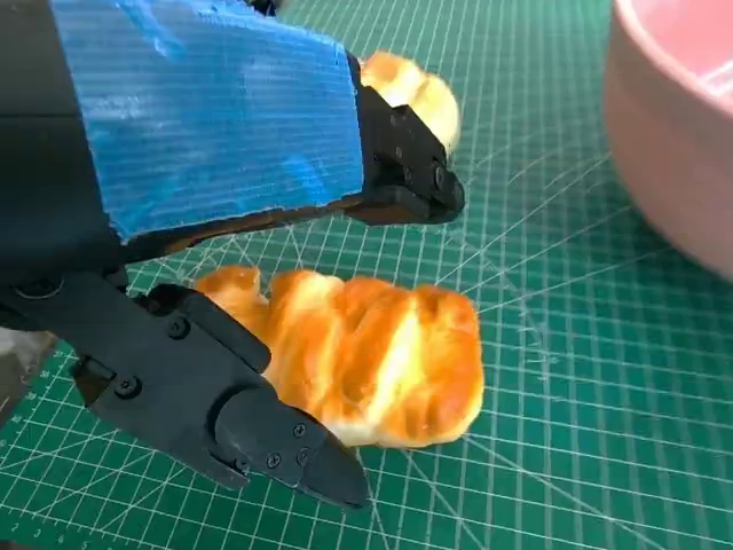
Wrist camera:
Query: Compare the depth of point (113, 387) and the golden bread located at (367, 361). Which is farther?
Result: the golden bread located at (367, 361)
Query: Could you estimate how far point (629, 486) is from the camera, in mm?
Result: 155 mm
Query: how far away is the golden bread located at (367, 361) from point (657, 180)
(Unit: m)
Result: 0.123 m
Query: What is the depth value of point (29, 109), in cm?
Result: 5.0 cm
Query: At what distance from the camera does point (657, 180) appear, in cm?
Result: 16.1 cm
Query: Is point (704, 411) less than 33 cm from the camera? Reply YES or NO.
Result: YES
